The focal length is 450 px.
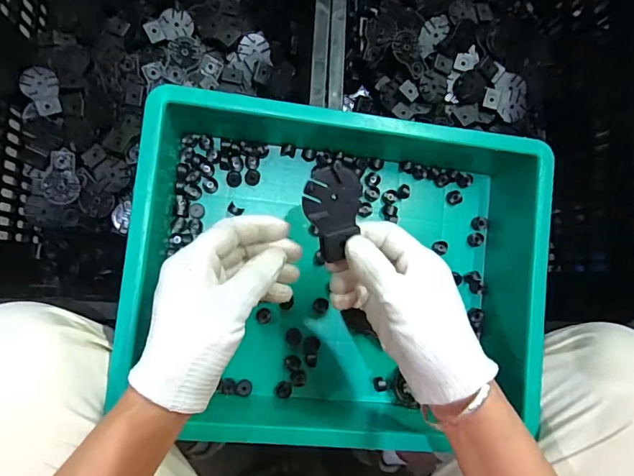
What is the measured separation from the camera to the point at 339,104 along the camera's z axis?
453 mm

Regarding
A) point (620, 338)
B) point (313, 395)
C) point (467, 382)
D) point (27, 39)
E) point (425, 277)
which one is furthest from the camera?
point (27, 39)

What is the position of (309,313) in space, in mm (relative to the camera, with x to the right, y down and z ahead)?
(-7, 71, 426)

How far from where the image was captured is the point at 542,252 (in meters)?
0.390

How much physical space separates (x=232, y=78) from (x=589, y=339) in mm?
482

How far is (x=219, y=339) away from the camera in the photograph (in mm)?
263

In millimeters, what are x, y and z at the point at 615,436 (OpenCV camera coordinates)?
(223, 148, 338)

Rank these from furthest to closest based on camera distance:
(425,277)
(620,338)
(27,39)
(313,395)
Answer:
(27,39) > (313,395) > (620,338) > (425,277)

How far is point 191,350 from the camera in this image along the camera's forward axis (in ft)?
0.849

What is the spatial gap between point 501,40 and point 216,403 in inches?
23.06

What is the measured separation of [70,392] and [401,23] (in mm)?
555

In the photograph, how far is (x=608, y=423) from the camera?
0.339 m

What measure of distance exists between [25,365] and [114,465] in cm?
10.9

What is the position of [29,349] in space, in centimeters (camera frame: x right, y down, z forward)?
(-19.5, 7.6, 30.6)

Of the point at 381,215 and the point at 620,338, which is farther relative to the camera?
the point at 381,215

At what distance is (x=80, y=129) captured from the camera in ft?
1.762

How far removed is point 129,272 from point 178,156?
0.406 ft

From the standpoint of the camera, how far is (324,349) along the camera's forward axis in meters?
0.427

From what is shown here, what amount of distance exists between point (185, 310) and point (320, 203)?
0.352 ft

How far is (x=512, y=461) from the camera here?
0.272 m

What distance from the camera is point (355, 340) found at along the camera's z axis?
17.13 inches

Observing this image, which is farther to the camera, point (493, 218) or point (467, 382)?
point (493, 218)

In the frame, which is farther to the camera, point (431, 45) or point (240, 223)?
point (431, 45)
